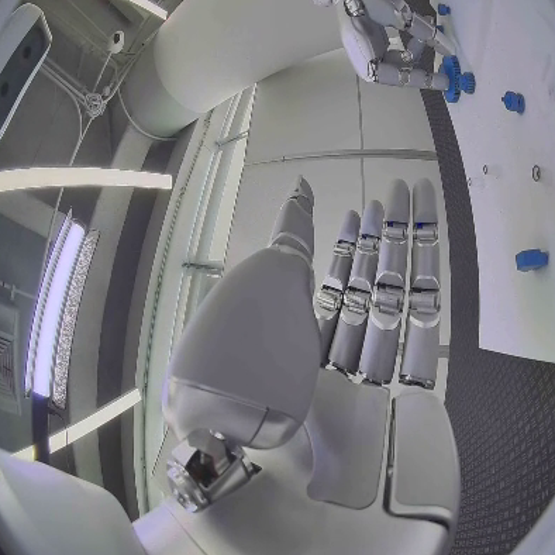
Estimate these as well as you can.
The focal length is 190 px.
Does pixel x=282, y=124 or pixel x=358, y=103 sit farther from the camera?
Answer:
Pixel x=282, y=124 lies farther out.
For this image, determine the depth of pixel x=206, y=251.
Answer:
Somewhere near 148.9 cm.
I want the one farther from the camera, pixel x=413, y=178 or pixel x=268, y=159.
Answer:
It's pixel x=268, y=159.
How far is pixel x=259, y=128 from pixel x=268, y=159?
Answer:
21.8 cm or so.
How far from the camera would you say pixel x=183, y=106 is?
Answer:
111.5 cm from the camera.
